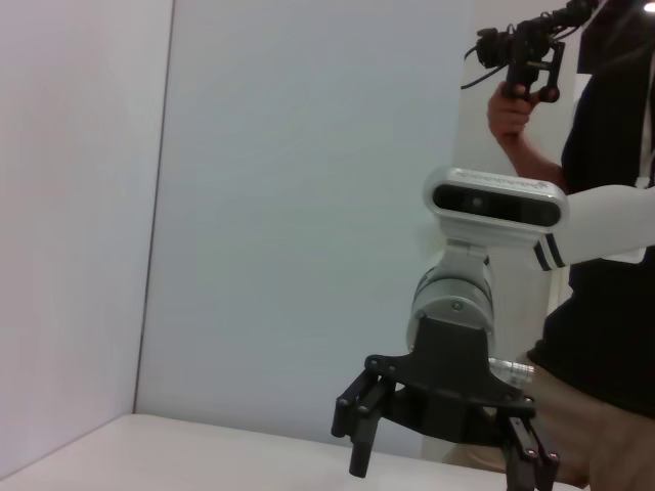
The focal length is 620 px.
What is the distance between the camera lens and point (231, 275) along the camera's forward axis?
82.4 cm

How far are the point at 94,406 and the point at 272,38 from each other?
0.51 metres

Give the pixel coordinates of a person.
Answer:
(603, 307)

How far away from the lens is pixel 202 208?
32.60 inches

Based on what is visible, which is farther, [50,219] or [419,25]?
[419,25]

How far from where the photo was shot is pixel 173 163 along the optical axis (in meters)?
0.83

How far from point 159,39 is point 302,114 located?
0.20 meters

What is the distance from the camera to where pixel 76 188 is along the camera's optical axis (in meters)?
0.65

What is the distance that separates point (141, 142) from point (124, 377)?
0.29 meters

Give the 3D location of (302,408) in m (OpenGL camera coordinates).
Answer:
(-0.024, -0.208, -0.809)

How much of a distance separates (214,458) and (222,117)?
428mm

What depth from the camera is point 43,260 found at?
602 mm

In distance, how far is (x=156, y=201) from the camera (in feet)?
2.72

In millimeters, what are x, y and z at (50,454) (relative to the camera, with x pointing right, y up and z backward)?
(-275, -211, -641)

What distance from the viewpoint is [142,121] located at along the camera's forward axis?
78.0 cm

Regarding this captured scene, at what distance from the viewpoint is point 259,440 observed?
2.546 ft
